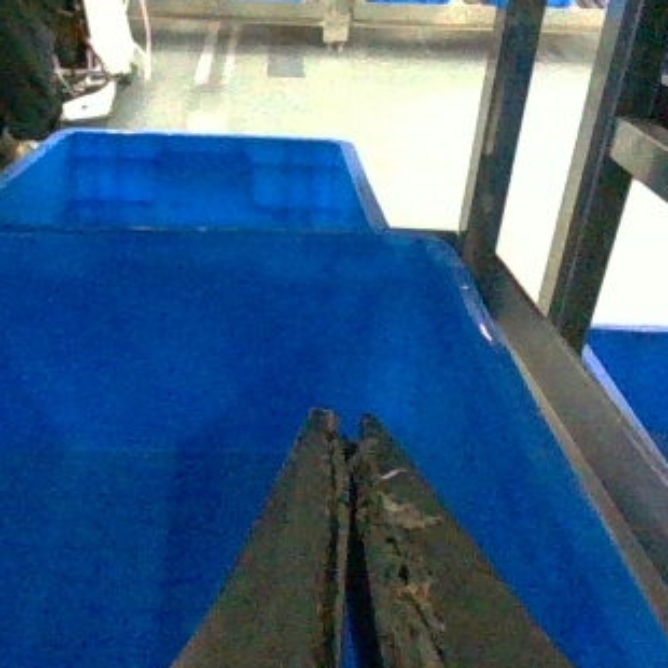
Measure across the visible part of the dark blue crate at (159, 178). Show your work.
Physical size ≈ 33.8 cm
Endpoints: (5, 177), (367, 181)
Size in the image = √((367 - 5)² + (181 - 177)²) = 362 px
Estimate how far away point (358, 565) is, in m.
0.08
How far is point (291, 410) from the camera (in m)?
0.58
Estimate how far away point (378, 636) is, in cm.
7.8
